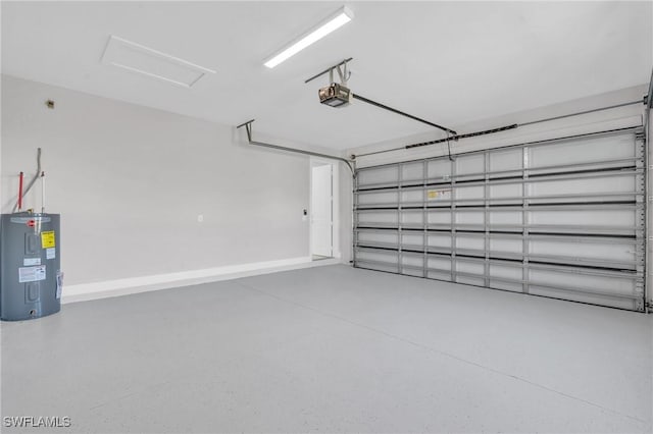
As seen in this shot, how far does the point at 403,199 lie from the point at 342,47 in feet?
12.2

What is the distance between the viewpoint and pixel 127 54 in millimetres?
3080

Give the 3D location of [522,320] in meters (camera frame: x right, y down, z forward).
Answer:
(2.16, 1.14, 3.33)

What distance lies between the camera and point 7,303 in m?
3.15

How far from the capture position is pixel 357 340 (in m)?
2.75

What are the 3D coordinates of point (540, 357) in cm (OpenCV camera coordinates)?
(172, 113, 244)

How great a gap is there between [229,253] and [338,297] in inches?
93.3

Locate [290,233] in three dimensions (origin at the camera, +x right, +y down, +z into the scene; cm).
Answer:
(-78, 36, 654)

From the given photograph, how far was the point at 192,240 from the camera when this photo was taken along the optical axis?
5043mm

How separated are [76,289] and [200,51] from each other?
3396mm

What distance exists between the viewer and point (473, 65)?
3277 mm

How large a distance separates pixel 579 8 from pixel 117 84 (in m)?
4.77

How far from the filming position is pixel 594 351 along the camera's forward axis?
254 cm

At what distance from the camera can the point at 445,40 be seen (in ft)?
9.21

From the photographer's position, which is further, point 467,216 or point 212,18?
point 467,216

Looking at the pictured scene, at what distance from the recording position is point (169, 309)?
3.64m

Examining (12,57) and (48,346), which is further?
(12,57)

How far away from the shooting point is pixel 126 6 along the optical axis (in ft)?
7.80

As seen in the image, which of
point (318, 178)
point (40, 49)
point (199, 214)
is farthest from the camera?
point (318, 178)

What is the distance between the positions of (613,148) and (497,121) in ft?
4.96

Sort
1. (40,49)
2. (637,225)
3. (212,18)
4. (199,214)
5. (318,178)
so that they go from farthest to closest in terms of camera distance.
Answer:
(318,178) → (199,214) → (637,225) → (40,49) → (212,18)

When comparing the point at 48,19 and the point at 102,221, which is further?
the point at 102,221

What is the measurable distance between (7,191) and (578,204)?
716cm
